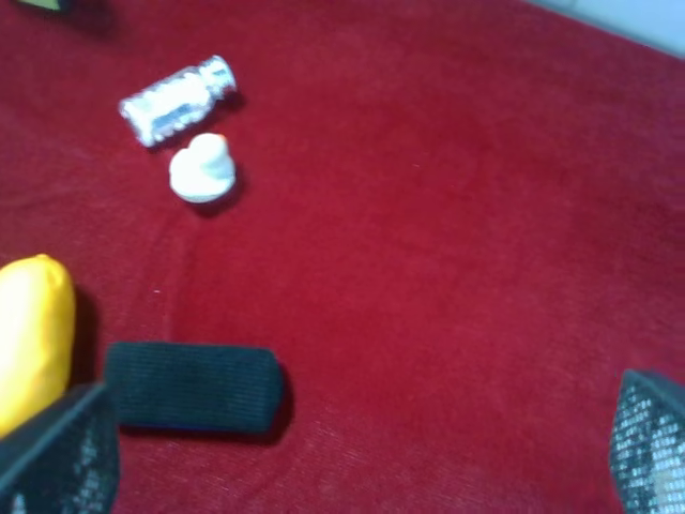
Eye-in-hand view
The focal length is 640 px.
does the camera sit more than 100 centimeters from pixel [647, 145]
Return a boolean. False
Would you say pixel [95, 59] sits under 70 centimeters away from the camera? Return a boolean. True
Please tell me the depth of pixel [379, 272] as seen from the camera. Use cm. That's 49.3 centimeters.
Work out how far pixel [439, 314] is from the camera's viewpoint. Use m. It's about 0.485 meters away.
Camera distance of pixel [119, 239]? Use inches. Depth: 19.1 inches.
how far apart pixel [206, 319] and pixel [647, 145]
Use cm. Around 39.0 centimeters, point to point.
